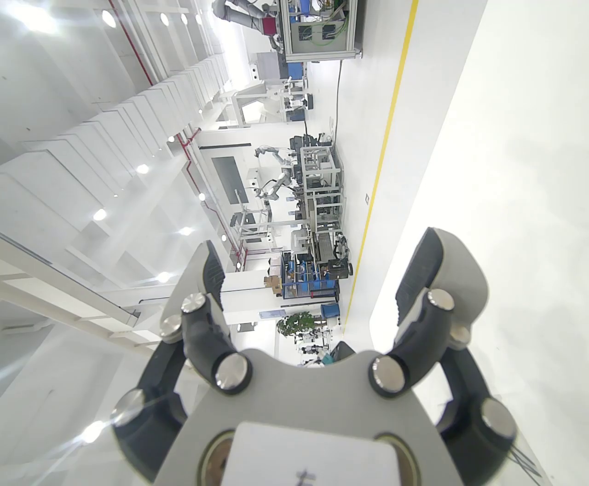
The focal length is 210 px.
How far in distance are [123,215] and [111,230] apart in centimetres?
52.2

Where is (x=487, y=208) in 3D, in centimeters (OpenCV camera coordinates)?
(21.5, -2.4, 25.1)

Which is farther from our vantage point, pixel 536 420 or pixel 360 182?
pixel 360 182

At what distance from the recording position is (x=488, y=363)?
267mm

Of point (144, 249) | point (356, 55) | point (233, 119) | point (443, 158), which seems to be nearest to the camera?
point (443, 158)

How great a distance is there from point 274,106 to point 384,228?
24.358 ft

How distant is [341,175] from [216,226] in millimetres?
7572

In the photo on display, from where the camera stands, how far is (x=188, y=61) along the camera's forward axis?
7.539 metres

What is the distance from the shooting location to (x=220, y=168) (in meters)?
8.790

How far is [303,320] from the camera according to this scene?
257.08 inches

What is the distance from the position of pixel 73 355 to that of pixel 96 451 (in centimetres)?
246.6

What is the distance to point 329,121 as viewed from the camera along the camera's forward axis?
5148mm

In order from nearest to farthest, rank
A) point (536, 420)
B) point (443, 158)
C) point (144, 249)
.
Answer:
point (536, 420)
point (443, 158)
point (144, 249)

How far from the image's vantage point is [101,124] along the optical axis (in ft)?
14.765

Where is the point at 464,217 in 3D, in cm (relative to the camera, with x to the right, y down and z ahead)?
(21.5, -1.4, 28.9)

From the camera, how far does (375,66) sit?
7.172 ft

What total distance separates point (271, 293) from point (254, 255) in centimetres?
337.1

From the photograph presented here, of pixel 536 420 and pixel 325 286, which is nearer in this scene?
pixel 536 420

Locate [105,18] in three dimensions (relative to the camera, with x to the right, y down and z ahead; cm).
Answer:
(-532.0, -538.0, 518.5)

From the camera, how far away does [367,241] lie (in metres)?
3.049

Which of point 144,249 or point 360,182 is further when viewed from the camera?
point 144,249

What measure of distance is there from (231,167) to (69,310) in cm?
647.2

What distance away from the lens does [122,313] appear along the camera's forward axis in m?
5.697
